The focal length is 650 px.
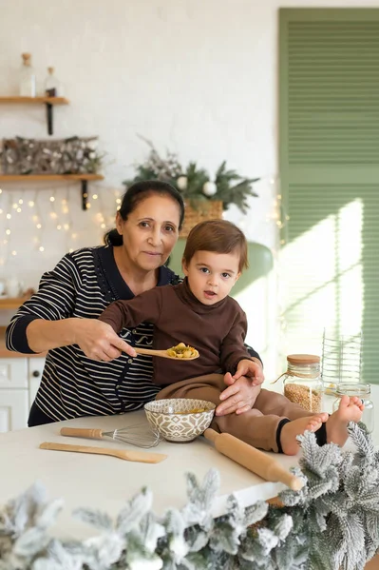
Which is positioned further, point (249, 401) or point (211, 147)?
point (211, 147)

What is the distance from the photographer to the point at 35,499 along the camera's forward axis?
919mm

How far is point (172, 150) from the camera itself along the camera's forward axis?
3.70m

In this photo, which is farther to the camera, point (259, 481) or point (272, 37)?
point (272, 37)

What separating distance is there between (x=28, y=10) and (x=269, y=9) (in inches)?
52.4

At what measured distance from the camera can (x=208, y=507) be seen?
99 centimetres

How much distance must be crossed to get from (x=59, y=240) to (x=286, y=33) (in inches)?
67.5

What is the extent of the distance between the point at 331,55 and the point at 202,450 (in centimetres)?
293

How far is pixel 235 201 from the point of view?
11.5 feet

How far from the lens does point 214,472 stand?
1.02 metres

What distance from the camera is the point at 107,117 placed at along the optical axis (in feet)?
12.1

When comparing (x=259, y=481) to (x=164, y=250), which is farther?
(x=164, y=250)

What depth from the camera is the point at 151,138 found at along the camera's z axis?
369cm

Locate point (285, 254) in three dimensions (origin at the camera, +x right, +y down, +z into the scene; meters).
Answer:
(0.55, -0.17, 3.74)

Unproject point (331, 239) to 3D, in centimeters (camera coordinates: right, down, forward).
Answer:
(80, -26, 372)

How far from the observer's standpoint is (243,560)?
3.60ft

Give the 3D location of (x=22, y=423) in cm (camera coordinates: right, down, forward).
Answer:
(-82, 68, 322)

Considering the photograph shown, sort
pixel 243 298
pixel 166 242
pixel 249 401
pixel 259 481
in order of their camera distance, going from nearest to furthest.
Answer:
pixel 259 481 < pixel 249 401 < pixel 166 242 < pixel 243 298

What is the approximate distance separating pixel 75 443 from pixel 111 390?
326 millimetres

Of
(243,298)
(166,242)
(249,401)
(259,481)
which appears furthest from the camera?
(243,298)

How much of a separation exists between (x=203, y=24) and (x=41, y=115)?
1.04 metres

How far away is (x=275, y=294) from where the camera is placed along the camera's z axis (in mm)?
3740

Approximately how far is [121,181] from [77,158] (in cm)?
28
